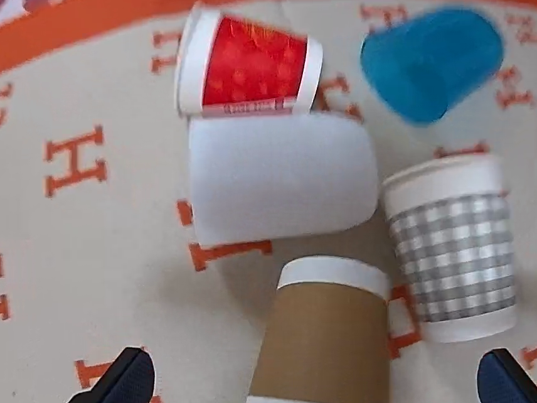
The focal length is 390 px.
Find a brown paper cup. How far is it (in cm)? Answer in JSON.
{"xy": [318, 399], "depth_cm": 13.7}
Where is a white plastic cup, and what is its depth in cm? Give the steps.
Pixel: (262, 176)
Opposite edges: (189, 182), (378, 173)
Apparent size = sqrt((378 - 189)^2 + (182 - 173)^2) = 189 px
Actual size: about 9.1 cm
Distance = focal length * actual size / apparent size = 390 * 9.1 / 189 = 18.8 cm
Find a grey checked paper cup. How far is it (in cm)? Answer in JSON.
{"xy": [446, 209], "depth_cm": 17.3}
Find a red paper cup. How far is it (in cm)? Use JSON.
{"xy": [234, 64], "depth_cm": 18.9}
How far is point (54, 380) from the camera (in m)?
0.179
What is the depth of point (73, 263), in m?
0.200
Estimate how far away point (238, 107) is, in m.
0.203
